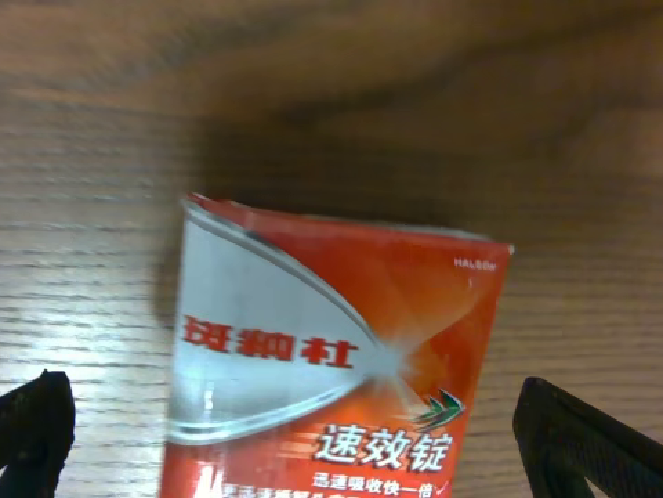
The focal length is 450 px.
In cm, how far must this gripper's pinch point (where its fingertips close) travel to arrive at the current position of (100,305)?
6.2

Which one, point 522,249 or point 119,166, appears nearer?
point 119,166

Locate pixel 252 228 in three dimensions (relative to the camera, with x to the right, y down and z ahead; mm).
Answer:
(-16, -4, 86)

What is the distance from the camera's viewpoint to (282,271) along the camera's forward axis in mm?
87

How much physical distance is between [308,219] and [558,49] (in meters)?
0.086

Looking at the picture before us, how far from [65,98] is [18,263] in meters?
0.045

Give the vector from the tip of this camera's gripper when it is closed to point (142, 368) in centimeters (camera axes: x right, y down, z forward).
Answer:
(-4.5, -0.1, 2.8)

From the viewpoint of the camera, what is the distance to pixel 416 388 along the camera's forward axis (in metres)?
0.095

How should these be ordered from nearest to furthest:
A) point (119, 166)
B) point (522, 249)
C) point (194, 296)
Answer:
1. point (194, 296)
2. point (119, 166)
3. point (522, 249)

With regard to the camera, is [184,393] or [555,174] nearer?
[184,393]

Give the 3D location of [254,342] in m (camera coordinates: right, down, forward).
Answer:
(-0.015, 0.019, 0.089)

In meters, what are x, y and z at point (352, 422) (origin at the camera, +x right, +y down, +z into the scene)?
(0.004, 0.036, 0.095)

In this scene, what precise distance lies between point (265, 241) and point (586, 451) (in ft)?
0.214

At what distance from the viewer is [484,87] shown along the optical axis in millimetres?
122

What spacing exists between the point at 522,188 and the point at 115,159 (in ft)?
0.362

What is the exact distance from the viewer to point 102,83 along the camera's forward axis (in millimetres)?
107

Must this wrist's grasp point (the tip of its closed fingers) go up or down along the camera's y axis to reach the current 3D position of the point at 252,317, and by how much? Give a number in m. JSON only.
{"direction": "up", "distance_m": 0.021}

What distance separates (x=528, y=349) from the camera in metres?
0.140

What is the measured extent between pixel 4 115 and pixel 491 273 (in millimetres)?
121

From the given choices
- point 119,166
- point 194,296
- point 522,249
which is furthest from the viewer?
point 522,249

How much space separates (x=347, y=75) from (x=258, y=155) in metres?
0.031

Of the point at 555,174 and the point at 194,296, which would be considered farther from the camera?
the point at 555,174

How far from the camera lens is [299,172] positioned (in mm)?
119

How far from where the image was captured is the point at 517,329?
13.8cm

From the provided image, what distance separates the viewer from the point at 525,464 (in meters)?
0.096

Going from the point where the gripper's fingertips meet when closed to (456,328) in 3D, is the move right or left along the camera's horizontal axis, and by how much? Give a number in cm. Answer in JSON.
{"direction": "right", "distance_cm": 3.4}

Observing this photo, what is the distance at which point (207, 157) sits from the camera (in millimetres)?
114
